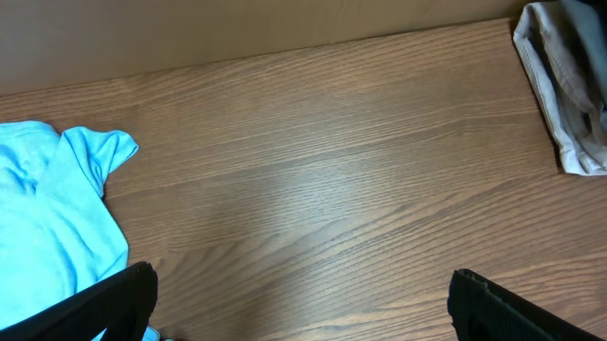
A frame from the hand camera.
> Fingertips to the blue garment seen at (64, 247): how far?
15.4 inches from the fingertips.
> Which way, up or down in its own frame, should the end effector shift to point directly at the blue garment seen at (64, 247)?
Move the gripper down.
